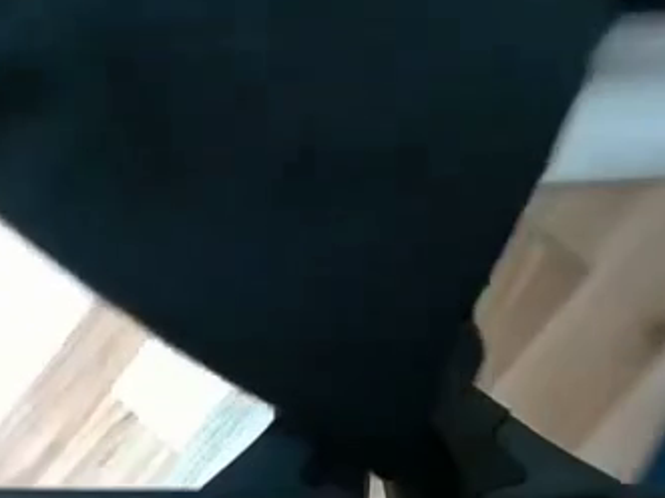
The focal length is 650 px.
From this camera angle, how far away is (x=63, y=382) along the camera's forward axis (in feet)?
0.95

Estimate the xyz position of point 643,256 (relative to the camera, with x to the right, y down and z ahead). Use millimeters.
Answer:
(129, 3, 274)

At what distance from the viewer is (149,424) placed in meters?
0.29

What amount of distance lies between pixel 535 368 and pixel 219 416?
5.42 inches

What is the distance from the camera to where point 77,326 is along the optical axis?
11.48 inches

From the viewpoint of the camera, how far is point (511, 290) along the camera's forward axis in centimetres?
28.0

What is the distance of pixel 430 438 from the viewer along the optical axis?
2.77 inches

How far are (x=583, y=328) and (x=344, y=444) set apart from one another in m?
0.23

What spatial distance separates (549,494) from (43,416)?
0.934 feet

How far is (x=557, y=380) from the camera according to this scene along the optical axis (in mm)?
276

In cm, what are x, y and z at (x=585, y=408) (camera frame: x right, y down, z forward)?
(10.5, 6.7, 27.4)

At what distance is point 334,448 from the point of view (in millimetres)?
67

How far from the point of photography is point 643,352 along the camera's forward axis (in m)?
0.27

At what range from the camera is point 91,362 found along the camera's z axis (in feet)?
0.95

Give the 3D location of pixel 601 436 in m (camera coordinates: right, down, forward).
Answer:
(0.111, 0.078, 0.272)

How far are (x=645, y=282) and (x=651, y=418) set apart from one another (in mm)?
56
